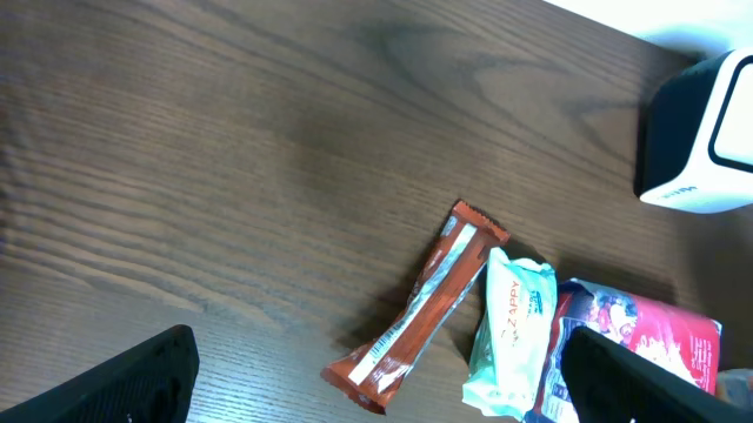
Give the fingertip-relative position of the packet at pixel x=367, y=375, gripper frame. [cm] Use signs: + is right and down and forward. (-0.7, 13.7, 10.9)
